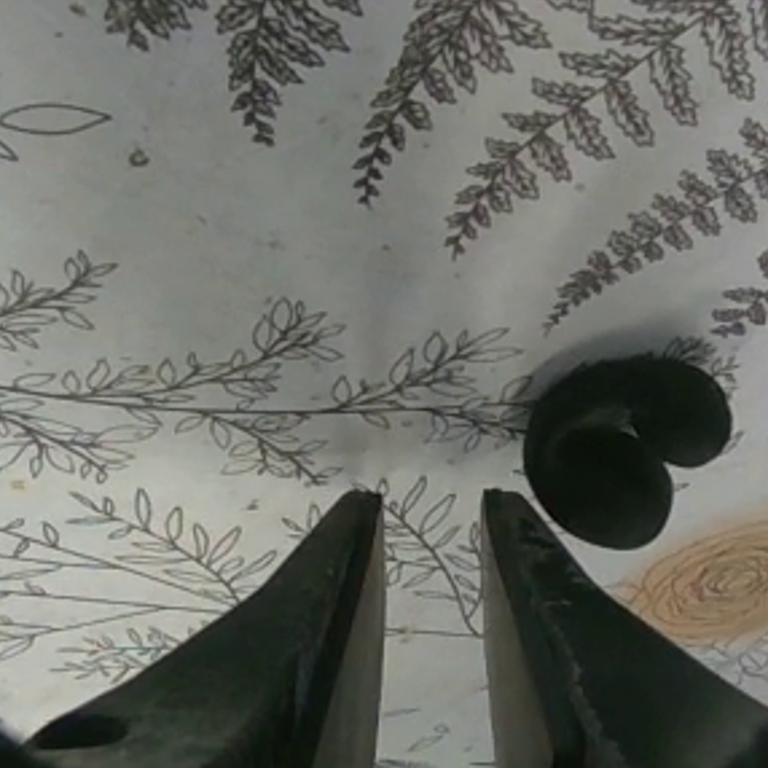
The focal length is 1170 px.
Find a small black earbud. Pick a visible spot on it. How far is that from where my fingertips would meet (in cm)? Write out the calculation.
Where the fingertips would meet: pixel (431, 519), depth: about 14.9 cm
Small black earbud: pixel (629, 417), depth: about 14.7 cm
Ahead = object depth - fingertip depth = 14.7 - 14.9 = -0.2 cm
Right of the fingertips: about 2.5 cm
Down from the fingertips: about -1.3 cm
Straight-line distance = sqrt(ahead^2 + right^2 + down^2) = sqrt((-0.2)^2 + 2.5^2 + (-1.3)^2) = 2.8 cm
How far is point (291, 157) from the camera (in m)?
0.11
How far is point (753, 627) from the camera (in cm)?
21.1
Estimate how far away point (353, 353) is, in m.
0.13
